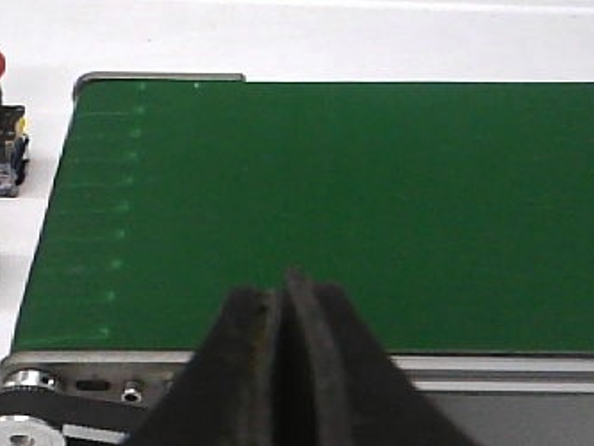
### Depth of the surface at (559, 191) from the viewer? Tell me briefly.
Close to 36.1 cm.

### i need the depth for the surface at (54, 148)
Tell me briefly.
Somewhere near 46.9 cm.

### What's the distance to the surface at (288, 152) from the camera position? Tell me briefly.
About 37.3 cm from the camera.

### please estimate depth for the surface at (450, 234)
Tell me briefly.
That's 34.4 cm.

